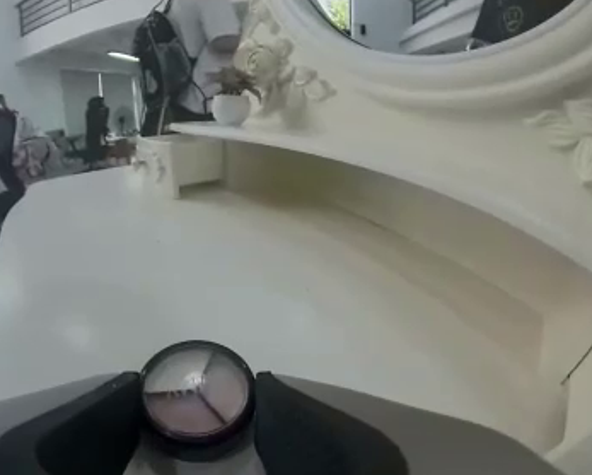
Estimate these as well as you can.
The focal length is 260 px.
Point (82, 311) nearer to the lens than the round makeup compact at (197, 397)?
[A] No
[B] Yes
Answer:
A
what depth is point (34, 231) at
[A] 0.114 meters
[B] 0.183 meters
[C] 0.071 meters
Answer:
B
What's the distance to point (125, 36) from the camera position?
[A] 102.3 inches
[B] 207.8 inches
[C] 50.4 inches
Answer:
A
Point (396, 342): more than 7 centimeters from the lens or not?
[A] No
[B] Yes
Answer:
B
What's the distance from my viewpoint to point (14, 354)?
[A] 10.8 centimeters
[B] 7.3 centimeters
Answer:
B
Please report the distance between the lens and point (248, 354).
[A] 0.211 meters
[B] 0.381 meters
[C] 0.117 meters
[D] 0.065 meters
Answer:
C
